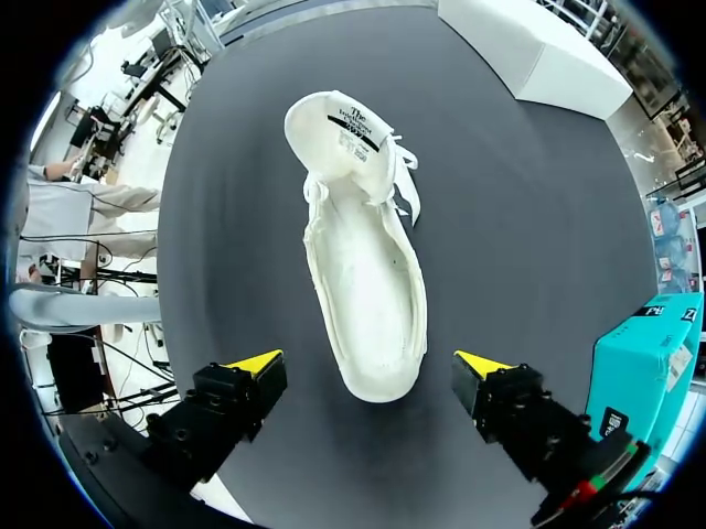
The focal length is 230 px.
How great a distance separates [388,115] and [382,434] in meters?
0.412

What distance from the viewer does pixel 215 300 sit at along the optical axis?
0.869 ft

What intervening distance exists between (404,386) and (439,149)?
26.3cm

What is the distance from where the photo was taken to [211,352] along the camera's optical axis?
26.0cm

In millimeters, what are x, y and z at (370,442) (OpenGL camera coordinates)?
(1, -212, -230)

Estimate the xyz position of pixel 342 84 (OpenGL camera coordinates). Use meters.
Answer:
(-0.043, 0.296, -0.277)

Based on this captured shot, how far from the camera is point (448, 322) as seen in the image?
23.5 cm

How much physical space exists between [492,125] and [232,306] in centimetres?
43.6

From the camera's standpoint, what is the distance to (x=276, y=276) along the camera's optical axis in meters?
0.258

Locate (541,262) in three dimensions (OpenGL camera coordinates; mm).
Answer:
(210, 10, -227)

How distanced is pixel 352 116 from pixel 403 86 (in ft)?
0.886

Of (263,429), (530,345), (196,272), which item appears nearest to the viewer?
(530,345)

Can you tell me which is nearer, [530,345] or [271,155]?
[530,345]

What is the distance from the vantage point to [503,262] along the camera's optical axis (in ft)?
0.765

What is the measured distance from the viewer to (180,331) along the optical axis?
0.269m

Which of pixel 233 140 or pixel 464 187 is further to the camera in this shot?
pixel 233 140

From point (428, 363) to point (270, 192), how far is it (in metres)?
0.282

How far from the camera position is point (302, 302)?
0.826ft

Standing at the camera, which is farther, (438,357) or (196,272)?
(196,272)

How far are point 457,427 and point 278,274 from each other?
0.937ft

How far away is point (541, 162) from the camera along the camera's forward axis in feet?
0.775

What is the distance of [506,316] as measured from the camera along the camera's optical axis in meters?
0.228

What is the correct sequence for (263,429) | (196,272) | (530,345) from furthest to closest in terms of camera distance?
(196,272), (263,429), (530,345)
